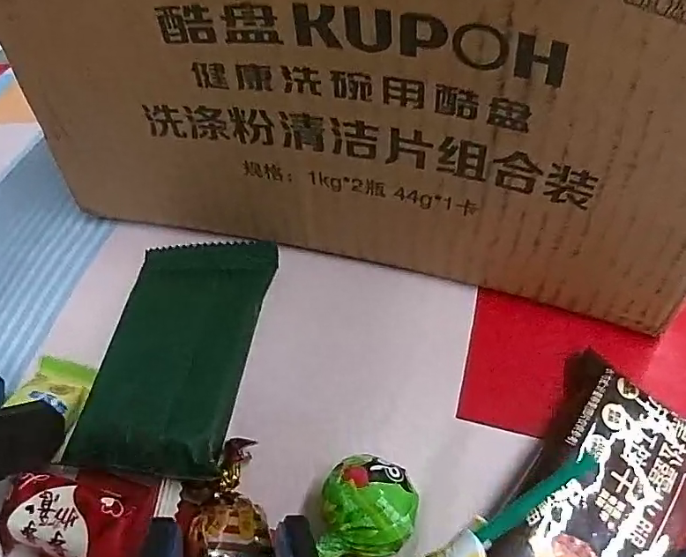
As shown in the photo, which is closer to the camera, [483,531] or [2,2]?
[483,531]

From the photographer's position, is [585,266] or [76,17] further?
[585,266]

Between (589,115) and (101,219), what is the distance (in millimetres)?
186

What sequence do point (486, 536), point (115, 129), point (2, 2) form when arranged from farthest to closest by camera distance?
1. point (115, 129)
2. point (2, 2)
3. point (486, 536)

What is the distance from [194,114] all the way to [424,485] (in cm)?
12.4

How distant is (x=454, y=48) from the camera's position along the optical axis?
11.7cm

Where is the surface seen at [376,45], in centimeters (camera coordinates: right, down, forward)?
(1.0, -5.6, 12.2)

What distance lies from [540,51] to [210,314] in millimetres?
121

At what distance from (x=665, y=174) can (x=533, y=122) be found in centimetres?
3.7

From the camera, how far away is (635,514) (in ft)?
0.381

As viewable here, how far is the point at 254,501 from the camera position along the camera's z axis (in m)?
0.135

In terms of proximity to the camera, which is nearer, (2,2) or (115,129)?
(2,2)

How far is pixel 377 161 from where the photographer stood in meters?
0.150

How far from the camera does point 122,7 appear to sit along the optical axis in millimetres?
127

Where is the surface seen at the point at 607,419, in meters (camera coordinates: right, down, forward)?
(0.074, 0.034, 0.134)

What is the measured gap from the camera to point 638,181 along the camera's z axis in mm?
125

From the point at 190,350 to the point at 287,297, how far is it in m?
0.039

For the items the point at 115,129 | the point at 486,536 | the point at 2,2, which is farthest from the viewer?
the point at 115,129

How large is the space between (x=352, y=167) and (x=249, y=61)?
41 mm

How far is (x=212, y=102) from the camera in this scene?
5.83 inches

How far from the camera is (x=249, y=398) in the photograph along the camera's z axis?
15.5 centimetres

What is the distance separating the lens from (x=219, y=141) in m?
0.159

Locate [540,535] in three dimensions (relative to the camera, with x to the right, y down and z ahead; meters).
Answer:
(0.051, 0.058, 0.115)
